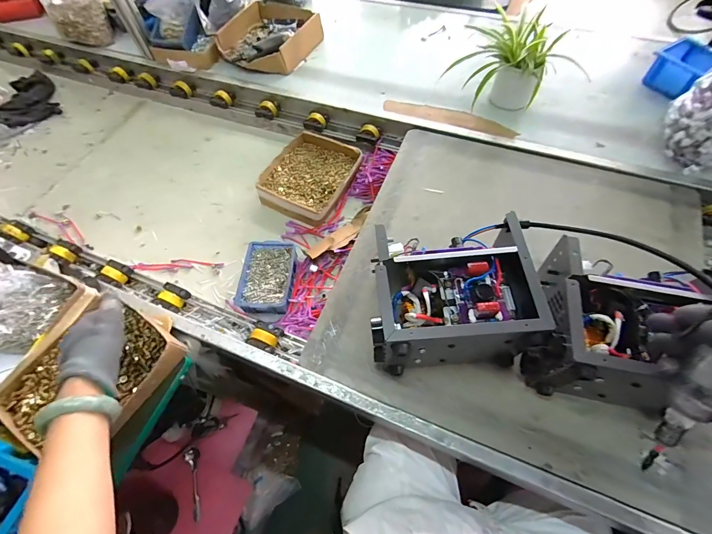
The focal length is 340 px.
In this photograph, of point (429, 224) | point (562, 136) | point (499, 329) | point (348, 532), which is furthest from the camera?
point (562, 136)

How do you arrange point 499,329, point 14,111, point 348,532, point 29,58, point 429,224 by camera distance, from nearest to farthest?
point 499,329, point 348,532, point 429,224, point 14,111, point 29,58

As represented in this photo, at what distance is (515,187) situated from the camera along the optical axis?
0.69 m

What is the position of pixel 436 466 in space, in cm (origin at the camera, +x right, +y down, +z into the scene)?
(13.7, 33.9, 57.5)

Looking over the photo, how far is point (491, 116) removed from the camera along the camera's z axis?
87.0cm

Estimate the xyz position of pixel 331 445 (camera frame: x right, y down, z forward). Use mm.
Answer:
(-85, 608, 1155)

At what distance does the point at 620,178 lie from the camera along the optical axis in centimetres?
68.4

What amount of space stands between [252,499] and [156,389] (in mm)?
768

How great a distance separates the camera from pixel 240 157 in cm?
90.1

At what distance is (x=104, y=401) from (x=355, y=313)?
0.36 meters

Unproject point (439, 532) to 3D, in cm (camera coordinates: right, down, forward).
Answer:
(10.8, 34.3, 43.8)

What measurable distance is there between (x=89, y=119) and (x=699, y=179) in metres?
1.54

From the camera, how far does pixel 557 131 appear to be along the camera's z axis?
2.583 ft

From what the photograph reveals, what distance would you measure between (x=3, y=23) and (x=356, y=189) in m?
1.39

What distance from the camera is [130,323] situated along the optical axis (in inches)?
21.86

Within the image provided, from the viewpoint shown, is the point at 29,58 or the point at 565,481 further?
the point at 29,58

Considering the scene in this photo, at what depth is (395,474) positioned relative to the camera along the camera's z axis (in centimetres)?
55.5

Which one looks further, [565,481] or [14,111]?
[14,111]

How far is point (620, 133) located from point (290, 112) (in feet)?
2.53

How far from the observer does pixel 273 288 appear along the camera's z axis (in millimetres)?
672

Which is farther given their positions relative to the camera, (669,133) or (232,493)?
(232,493)

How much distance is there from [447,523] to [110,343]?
48.7 centimetres

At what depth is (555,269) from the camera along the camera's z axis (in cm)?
49.9
